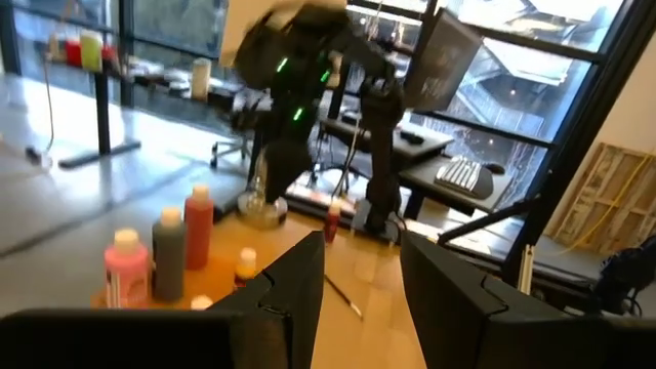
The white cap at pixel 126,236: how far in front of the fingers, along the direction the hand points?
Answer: 0.279 meters
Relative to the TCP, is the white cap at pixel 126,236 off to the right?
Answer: No
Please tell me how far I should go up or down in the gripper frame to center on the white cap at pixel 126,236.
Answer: Down 0.147 meters
